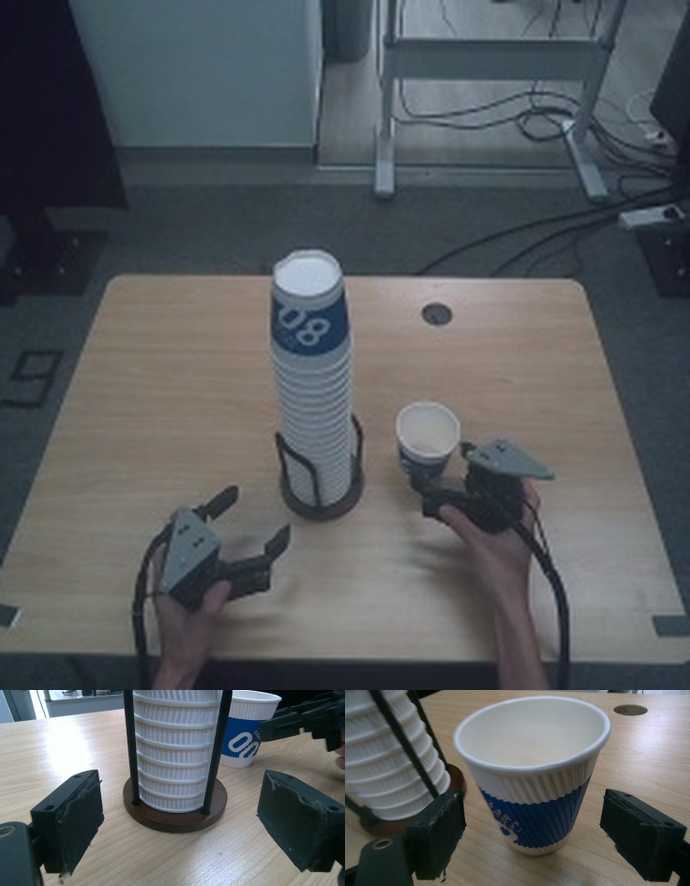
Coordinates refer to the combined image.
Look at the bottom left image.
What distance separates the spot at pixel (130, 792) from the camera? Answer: approx. 204 millimetres
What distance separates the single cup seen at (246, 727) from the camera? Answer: approx. 250 millimetres
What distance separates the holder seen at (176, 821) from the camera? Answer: approx. 175 millimetres
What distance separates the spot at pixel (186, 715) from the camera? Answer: approx. 136 millimetres
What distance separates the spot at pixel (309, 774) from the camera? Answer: approx. 277 millimetres
